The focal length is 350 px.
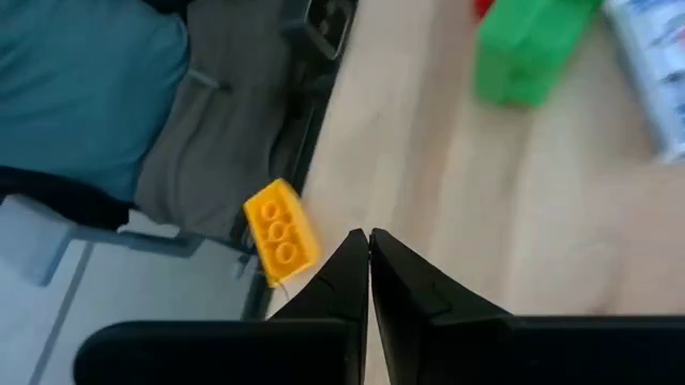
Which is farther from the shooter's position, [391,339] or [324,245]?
[324,245]

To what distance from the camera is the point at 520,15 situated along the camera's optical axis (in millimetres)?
159

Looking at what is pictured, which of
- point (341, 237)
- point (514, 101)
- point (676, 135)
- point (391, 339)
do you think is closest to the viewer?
point (391, 339)

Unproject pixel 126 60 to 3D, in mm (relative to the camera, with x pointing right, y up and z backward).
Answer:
(-349, 211, -560)

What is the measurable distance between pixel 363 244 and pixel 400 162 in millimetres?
154

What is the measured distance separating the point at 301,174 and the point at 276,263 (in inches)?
2.82

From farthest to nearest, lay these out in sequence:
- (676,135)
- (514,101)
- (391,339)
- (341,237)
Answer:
(341,237) > (514,101) > (676,135) > (391,339)

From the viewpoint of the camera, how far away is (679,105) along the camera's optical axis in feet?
0.524

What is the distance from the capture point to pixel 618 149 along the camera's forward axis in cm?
18.3

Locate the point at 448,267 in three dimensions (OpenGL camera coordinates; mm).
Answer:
(66, -48, -209)

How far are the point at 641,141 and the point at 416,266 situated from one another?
0.582ft

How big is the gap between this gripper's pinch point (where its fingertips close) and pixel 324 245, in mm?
143

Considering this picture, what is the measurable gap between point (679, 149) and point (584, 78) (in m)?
0.061

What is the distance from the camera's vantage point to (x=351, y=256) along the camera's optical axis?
85mm

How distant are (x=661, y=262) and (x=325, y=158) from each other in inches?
8.00

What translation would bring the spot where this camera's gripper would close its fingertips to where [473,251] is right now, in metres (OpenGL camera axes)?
(0.069, -0.019, -0.096)

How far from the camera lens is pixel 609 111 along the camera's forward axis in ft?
0.617

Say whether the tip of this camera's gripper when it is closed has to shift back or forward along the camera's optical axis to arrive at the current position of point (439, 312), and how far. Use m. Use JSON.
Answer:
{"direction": "back", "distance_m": 0.051}

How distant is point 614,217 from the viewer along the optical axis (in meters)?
0.178

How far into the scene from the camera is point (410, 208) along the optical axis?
22.9cm

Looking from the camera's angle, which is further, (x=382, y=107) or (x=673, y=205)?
(x=382, y=107)

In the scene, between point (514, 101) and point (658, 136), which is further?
point (514, 101)

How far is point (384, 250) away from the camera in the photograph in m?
0.087

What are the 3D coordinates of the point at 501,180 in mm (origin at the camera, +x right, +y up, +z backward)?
(97, 6, -208)

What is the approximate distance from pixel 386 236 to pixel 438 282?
30 mm

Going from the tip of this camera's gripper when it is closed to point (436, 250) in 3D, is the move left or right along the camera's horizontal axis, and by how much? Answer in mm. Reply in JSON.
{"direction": "right", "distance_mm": 49}

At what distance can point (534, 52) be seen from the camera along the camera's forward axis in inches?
6.21
